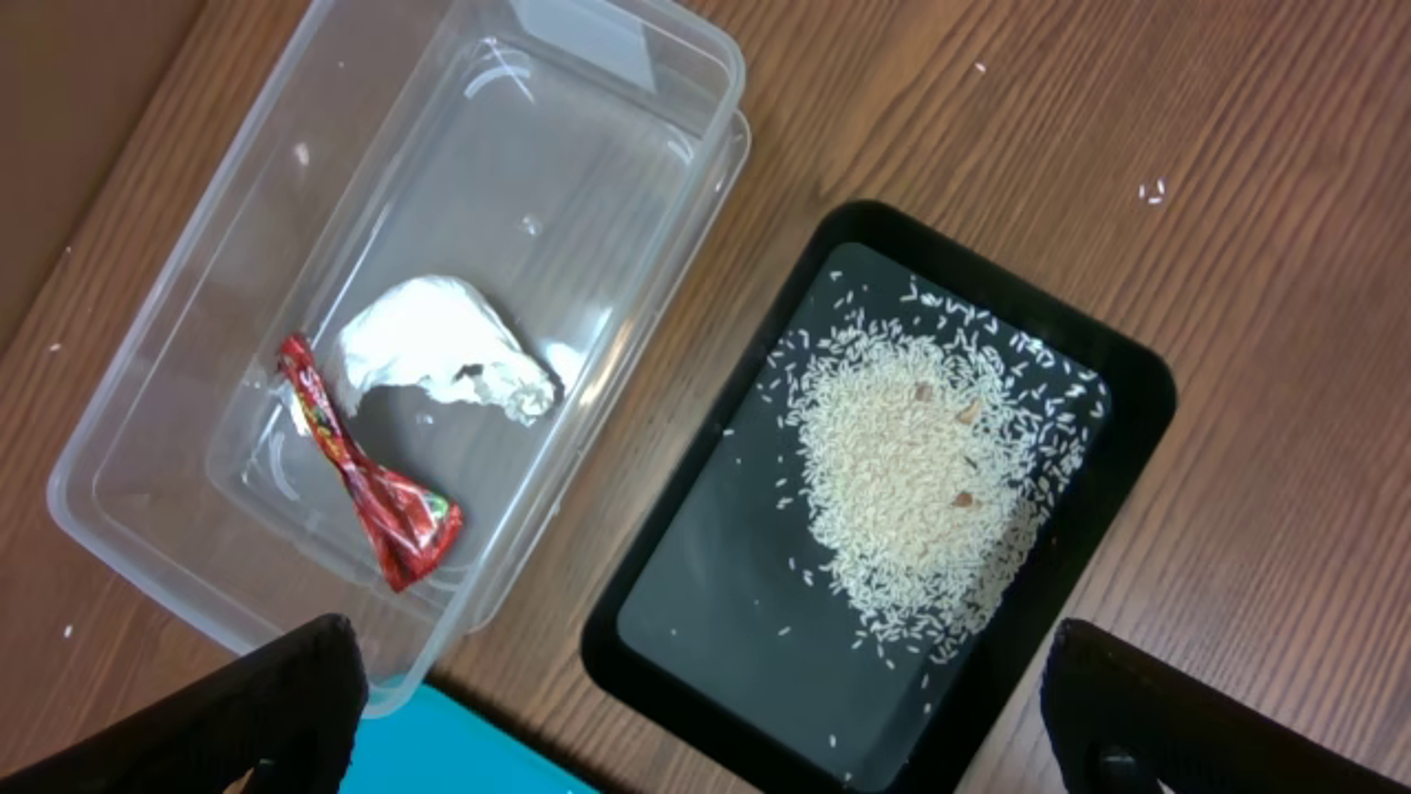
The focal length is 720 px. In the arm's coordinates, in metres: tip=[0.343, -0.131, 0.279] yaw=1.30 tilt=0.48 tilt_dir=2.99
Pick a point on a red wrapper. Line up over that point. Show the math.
Red wrapper: pixel (408, 517)
Going straight down, the gripper lands at: (734, 485)
Gap right in the image: about -0.171 m
Gap up in the image: about -0.017 m
Image right, in the arm's axes = (cos(yaw), sin(yaw)) = (cos(1.30), sin(1.30)) = (0.267, 0.964)
Image up, in the arm's axes = (-sin(yaw), cos(yaw)) = (-0.964, 0.267)
Move = gap right * image right + gap up * image up = -0.171 * (0.267, 0.964) + (-0.017) * (-0.964, 0.267) = (-0.029, -0.169) m
Target = tip + move = (0.343, -0.131) + (-0.029, -0.169) = (0.314, -0.300) m
Length of the move = sqrt((-0.029)^2 + (-0.169)^2) = 0.171 m
Lined up before the move (within 0.02 m)? 0.171 >= 0.02, so no
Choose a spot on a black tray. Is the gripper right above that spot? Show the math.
Black tray: pixel (821, 720)
Going straight down, the gripper lands at: (734, 485)
Gap right in the image: about 0.046 m
Gap up in the image: about -0.122 m
Image right, in the arm's axes = (cos(yaw), sin(yaw)) = (cos(1.30), sin(1.30)) = (0.267, 0.964)
Image up, in the arm's axes = (-sin(yaw), cos(yaw)) = (-0.964, 0.267)
Move = gap right * image right + gap up * image up = 0.046 * (0.267, 0.964) + (-0.122) * (-0.964, 0.267) = (0.130, 0.012) m
Target = tip + move = (0.343, -0.131) + (0.130, 0.012) = (0.473, -0.119) m
Length of the move = sqrt(0.130^2 + 0.012^2) = 0.131 m
Lined up (within 0.02 m)? 0.131 >= 0.02, so no
